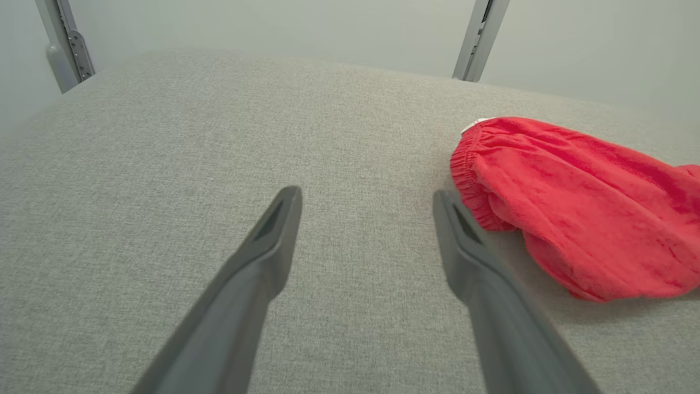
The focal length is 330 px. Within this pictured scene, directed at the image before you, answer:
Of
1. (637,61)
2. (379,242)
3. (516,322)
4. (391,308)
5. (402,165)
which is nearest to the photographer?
(516,322)

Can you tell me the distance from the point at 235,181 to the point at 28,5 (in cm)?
74.1

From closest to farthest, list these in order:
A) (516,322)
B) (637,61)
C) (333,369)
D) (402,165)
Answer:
(516,322) → (333,369) → (402,165) → (637,61)

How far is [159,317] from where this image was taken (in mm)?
186

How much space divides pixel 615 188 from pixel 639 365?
11.7cm

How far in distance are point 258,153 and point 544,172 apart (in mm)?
218

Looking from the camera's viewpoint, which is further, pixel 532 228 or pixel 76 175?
pixel 76 175

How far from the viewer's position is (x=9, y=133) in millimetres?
293

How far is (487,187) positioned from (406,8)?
70.5 centimetres

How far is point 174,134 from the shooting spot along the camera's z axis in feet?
0.959

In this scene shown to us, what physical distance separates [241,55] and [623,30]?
90.1 centimetres

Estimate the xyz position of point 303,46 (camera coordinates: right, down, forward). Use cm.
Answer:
(-11.7, -38.0, 81.7)

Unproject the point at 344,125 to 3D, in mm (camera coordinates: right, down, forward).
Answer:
(-5, -72, 330)

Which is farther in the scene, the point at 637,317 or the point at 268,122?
the point at 268,122

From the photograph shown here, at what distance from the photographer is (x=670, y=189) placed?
0.240m

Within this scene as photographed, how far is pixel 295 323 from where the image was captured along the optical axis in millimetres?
194

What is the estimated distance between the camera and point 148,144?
280 millimetres

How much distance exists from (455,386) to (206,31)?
2.954 feet

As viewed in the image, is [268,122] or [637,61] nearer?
[268,122]

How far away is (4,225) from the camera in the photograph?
21.0 cm

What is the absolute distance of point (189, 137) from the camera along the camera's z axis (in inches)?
11.47

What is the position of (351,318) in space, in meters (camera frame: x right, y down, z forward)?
(0.001, 0.072, 0.198)

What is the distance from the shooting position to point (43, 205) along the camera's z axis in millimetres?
224
